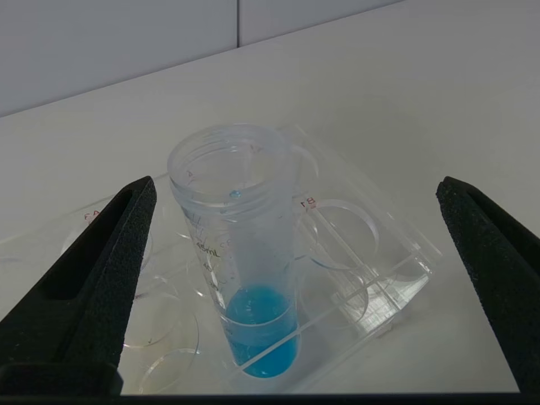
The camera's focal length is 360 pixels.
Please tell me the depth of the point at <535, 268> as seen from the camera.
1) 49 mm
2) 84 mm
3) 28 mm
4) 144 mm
2)
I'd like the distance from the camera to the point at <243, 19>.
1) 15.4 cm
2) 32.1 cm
2)
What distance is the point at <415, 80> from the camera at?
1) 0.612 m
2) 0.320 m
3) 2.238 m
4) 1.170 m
2)
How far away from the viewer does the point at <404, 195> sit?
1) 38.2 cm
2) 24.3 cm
2)
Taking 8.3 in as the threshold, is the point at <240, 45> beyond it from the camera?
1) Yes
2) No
1)
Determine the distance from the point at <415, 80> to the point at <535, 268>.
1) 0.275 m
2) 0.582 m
1)
